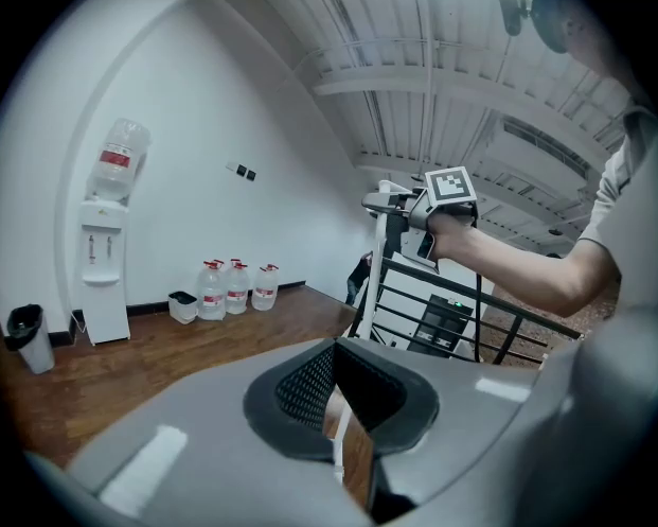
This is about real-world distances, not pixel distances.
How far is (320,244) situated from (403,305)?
4536mm

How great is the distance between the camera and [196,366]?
2.470 feet

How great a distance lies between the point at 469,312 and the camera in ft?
16.616

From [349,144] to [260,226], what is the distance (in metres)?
2.323

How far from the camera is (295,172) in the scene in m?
1.900

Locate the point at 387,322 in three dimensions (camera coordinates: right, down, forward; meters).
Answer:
(2.301, 2.359, 5.912)

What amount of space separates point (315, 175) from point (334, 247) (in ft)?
5.904

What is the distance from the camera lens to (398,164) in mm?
2740

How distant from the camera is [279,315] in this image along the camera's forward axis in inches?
70.29

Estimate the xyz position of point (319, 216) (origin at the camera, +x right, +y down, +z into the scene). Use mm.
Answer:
(-170, -829, 2768)

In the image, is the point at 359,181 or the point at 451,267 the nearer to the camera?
the point at 359,181

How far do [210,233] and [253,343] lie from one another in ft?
3.479

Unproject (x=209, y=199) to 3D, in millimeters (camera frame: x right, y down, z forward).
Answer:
(-1048, -554, 1157)

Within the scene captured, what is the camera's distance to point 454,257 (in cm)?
20.1

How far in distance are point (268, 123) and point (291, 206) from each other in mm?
1062

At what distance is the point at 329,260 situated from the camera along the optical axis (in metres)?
3.745

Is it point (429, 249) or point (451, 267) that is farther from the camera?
point (451, 267)

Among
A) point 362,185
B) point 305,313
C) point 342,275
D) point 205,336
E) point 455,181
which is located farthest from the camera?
point 342,275

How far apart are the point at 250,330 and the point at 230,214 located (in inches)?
44.54

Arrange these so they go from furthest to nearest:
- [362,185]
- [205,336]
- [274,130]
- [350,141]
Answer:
[362,185], [350,141], [274,130], [205,336]

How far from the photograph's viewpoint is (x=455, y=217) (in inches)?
7.83

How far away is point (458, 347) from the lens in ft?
16.753

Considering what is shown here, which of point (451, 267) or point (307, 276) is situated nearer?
point (307, 276)
